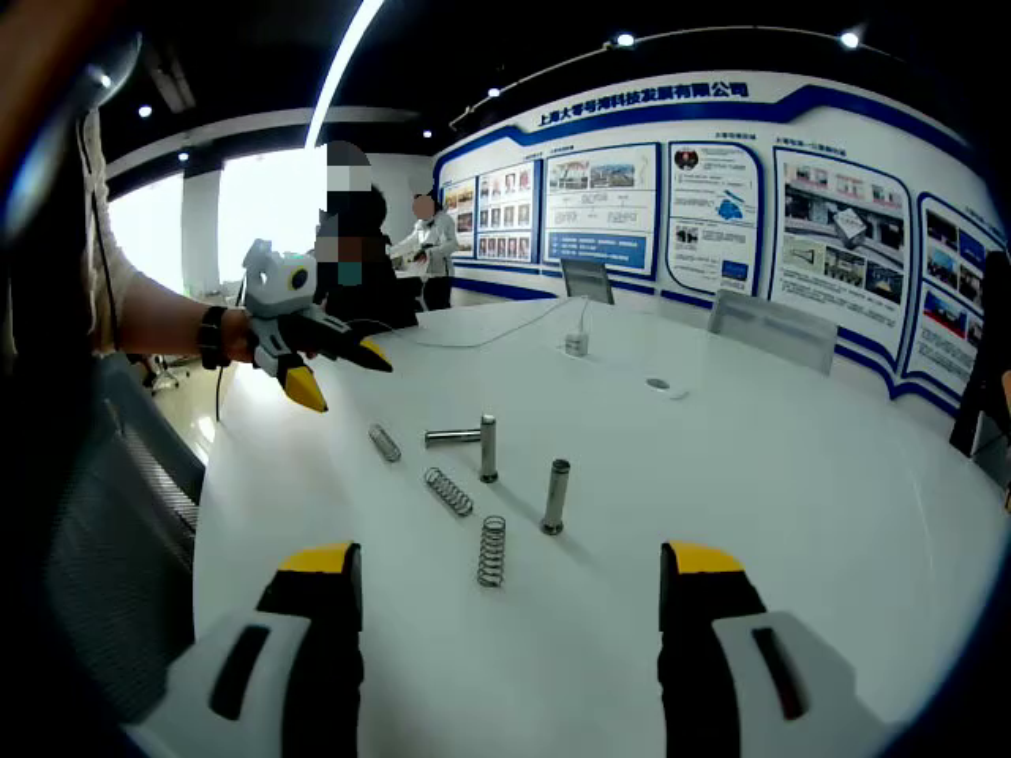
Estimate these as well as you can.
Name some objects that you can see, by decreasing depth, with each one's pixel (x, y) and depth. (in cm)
white poster board: [457, 198], 377.8 cm
white poster board: [507, 198], 305.9 cm
white poster board: [601, 204], 226.0 cm
grey mesh chair: [582, 278], 209.5 cm
white poster board: [714, 195], 153.7 cm
grey mesh chair: [785, 332], 71.0 cm
metal pin: [432, 438], 31.7 cm
metal spring: [376, 433], 31.3 cm
metal pin: [488, 472], 26.8 cm
metal spring: [449, 491], 24.5 cm
metal pin: [552, 523], 21.7 cm
metal spring: [490, 574], 17.9 cm

